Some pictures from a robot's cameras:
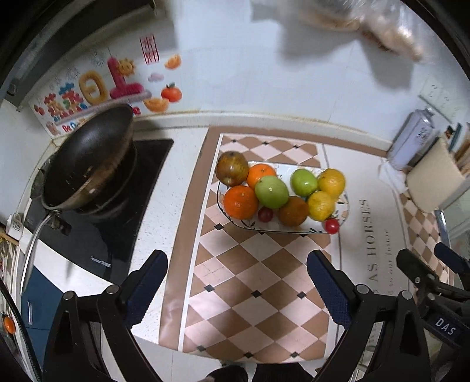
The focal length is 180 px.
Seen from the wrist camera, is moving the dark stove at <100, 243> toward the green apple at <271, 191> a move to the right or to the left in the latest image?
Right.
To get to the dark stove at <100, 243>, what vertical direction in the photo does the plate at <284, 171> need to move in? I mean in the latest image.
Down.
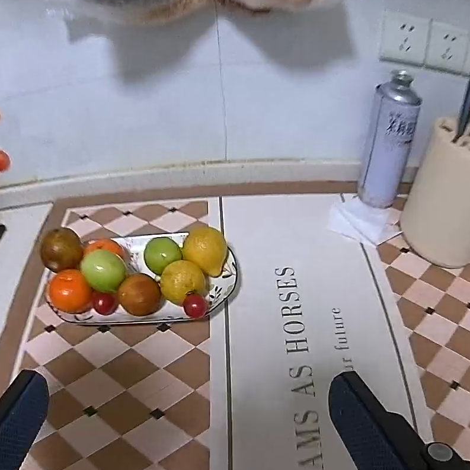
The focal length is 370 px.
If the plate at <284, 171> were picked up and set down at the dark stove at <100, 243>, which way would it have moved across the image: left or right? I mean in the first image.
Left.
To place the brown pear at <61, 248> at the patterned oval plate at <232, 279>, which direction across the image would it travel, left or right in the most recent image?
Right.
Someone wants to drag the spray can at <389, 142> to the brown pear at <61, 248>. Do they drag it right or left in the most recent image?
Left.
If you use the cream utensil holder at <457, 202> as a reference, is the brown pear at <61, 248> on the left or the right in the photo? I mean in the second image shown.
Left.
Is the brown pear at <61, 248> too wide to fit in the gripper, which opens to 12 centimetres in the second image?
No.
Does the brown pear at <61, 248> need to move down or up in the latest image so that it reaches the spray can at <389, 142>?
Up.
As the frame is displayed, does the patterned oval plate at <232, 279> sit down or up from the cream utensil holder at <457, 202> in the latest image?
Down.
